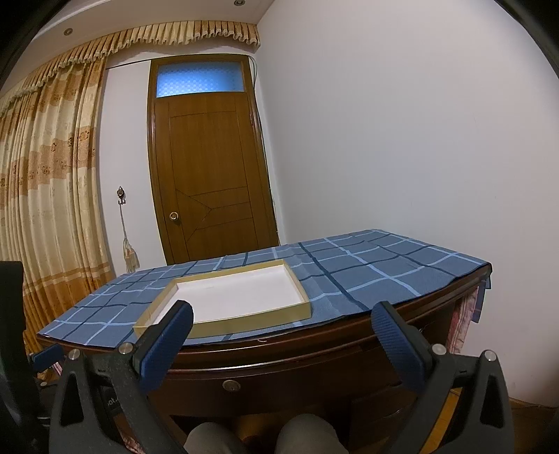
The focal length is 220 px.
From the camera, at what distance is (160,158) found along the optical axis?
53.76 inches

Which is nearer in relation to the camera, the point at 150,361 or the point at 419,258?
the point at 150,361

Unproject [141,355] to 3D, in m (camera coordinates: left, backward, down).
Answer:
(0.057, -0.067, 0.048)

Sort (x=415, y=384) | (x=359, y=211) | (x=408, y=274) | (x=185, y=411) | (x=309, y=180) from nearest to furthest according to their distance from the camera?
1. (x=415, y=384)
2. (x=185, y=411)
3. (x=408, y=274)
4. (x=359, y=211)
5. (x=309, y=180)

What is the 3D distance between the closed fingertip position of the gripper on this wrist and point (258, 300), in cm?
28.7

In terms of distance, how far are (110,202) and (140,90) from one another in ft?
3.19

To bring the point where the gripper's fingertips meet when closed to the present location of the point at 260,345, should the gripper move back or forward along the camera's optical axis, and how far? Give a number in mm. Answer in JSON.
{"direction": "forward", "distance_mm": 153}

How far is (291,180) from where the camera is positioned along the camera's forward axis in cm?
142.6

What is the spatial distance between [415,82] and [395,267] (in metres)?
0.59

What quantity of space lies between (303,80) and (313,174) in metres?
0.59

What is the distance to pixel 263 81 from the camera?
4.785 ft

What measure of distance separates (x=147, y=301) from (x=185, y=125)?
59.73 inches

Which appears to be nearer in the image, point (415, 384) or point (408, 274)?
point (415, 384)

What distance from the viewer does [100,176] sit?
3.775 ft

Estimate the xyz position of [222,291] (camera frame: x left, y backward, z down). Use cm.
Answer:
(12.9, -46.4, 11.3)

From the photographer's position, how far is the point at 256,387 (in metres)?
0.28

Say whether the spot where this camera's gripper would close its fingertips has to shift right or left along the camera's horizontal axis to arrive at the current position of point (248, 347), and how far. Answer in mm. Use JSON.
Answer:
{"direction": "left", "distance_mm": 46}

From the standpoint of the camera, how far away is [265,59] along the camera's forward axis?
132.8 cm

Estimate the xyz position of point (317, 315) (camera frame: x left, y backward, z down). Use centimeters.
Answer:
(-5.8, -32.2, 11.6)

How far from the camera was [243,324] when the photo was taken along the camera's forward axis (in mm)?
306

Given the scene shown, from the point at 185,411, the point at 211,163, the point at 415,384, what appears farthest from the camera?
the point at 211,163

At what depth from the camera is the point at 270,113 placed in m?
1.48

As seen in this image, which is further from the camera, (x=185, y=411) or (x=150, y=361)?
(x=185, y=411)

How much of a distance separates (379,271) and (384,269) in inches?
0.56

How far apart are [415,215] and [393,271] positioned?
1.107 feet

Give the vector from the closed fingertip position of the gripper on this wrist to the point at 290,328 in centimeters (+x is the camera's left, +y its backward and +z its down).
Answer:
(-1.4, -17.3, 9.3)

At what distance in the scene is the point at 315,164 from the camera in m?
1.13
